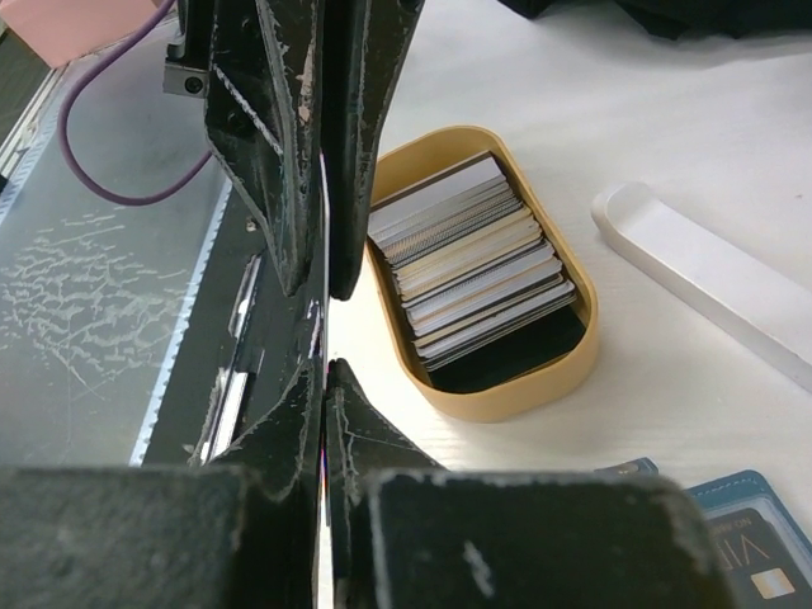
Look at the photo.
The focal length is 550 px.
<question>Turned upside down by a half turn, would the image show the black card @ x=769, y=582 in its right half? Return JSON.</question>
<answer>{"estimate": "no"}</answer>
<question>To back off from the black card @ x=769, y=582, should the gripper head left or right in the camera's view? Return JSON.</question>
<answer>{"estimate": "left"}</answer>
